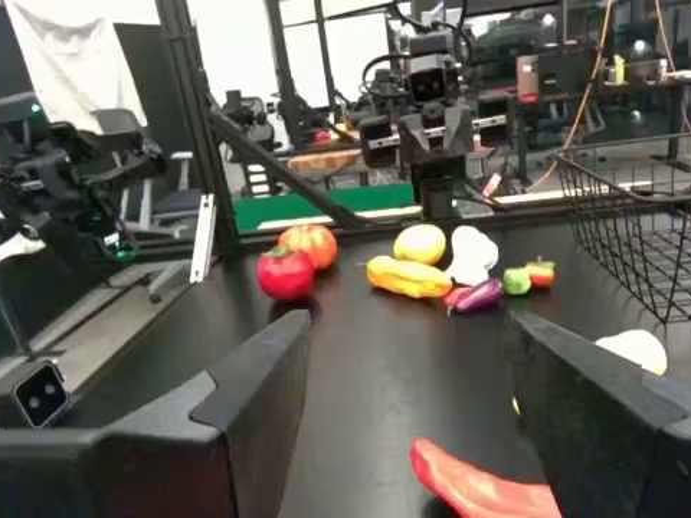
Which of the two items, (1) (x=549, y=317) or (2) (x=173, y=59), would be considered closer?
(1) (x=549, y=317)

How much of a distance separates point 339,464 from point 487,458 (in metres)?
0.10

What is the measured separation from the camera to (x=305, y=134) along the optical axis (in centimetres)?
229.3

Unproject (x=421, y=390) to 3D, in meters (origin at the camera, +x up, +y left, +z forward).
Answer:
(-0.107, -0.062, 0.380)

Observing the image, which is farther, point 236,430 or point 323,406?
point 323,406

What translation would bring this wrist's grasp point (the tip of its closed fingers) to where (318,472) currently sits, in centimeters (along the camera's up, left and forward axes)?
(-12.6, 3.5, 20.8)

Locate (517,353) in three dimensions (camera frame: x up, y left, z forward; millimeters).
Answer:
(-20, -36, 97)

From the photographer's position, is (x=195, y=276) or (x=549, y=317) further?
(x=195, y=276)

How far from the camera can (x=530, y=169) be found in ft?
13.36

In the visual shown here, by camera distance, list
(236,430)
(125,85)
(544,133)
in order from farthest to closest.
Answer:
(544,133) > (125,85) > (236,430)

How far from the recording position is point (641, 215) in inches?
26.95

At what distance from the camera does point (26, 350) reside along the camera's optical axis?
2673mm

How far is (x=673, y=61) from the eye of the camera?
408.9cm

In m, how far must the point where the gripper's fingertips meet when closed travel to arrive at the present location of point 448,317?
0.39

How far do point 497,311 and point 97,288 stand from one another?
3303 mm

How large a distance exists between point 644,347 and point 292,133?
2225 mm

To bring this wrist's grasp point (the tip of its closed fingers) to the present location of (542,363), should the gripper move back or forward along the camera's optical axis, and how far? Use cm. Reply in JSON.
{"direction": "back", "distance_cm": 2.2}

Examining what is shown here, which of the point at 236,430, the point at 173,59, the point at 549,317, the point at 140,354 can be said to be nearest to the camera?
the point at 236,430

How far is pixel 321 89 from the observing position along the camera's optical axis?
3.84 m

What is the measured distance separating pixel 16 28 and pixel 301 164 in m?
2.10

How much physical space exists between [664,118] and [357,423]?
4673mm

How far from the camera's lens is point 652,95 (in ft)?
12.53

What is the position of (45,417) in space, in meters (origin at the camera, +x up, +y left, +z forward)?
(-0.133, 0.250, 0.407)

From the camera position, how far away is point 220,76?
11.898 feet

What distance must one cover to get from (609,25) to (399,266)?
14.716 ft

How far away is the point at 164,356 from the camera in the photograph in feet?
1.65

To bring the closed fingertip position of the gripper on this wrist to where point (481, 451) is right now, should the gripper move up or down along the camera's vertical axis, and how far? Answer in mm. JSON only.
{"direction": "down", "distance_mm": 111}
